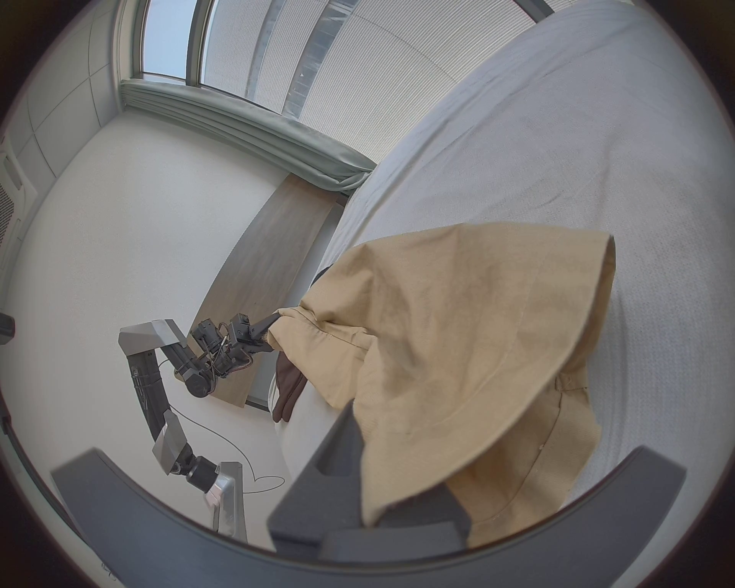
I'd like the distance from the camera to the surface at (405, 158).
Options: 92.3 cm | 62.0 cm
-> 62.0 cm
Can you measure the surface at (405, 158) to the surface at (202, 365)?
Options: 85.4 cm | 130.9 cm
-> 85.4 cm
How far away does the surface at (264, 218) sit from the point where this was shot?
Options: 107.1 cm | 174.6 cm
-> 107.1 cm
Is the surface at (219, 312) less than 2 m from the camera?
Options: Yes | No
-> Yes
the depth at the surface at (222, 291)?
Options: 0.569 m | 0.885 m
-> 0.885 m
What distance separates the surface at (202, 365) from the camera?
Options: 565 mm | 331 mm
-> 331 mm
